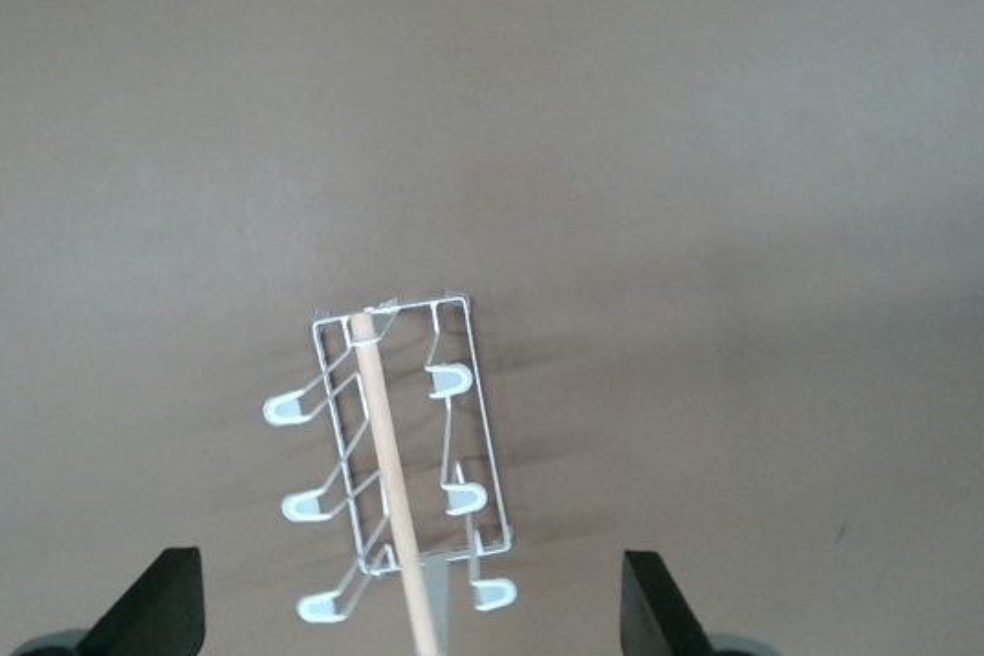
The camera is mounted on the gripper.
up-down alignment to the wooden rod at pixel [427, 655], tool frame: 17.5cm down
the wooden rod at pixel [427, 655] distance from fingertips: 32.6cm
